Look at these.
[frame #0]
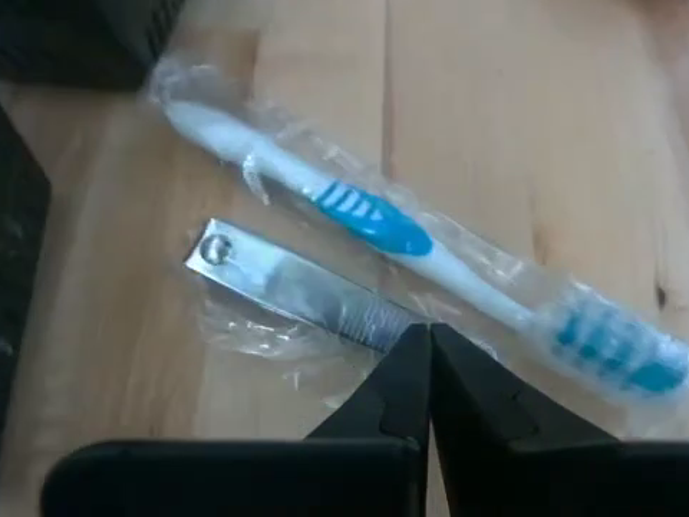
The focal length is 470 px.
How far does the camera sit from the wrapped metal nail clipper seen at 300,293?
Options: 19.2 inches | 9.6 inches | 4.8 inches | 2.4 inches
4.8 inches
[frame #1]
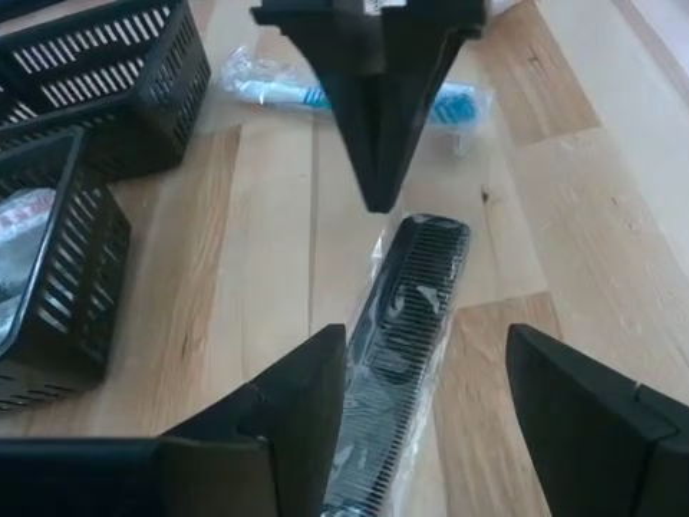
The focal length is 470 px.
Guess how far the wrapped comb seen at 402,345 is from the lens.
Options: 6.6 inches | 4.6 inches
6.6 inches
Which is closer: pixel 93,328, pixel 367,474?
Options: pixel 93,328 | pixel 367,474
pixel 367,474
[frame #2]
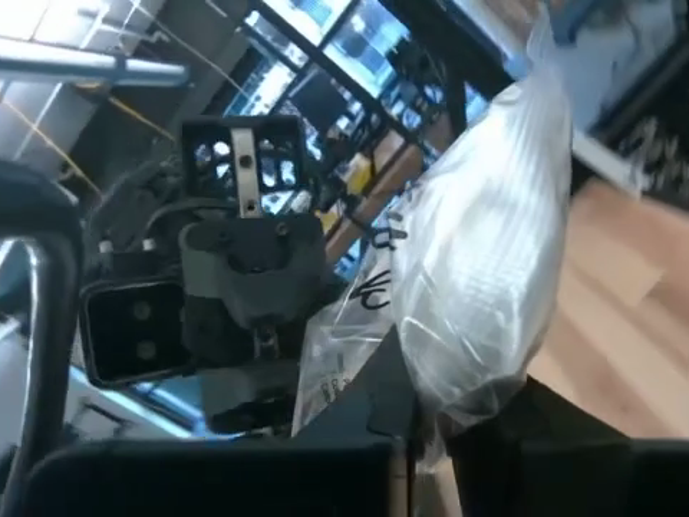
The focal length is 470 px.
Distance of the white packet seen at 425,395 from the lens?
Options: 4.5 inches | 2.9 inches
2.9 inches
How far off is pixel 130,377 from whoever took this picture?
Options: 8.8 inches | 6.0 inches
8.8 inches
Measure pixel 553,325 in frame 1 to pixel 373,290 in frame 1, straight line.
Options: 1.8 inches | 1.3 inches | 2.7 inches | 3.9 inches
2.7 inches
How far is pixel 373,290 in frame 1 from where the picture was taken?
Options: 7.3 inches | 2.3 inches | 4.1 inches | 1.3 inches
7.3 inches
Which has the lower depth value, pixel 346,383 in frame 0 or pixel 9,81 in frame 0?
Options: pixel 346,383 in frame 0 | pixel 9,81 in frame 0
pixel 346,383 in frame 0
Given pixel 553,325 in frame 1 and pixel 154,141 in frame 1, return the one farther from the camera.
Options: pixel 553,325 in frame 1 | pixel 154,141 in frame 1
pixel 154,141 in frame 1
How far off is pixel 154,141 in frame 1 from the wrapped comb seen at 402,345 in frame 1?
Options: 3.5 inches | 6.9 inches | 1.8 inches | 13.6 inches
6.9 inches
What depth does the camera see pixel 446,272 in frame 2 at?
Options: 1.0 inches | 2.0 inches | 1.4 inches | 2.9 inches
2.9 inches
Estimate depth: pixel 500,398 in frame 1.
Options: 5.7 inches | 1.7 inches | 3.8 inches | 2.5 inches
5.7 inches
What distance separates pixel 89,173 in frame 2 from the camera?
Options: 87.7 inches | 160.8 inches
160.8 inches
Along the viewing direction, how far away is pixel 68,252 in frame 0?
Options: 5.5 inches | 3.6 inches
5.5 inches
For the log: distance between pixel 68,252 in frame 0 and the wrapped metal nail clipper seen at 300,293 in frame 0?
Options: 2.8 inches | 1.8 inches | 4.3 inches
2.8 inches
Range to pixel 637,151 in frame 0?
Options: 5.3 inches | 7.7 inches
5.3 inches
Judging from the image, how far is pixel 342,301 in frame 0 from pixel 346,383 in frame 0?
0.8 inches.
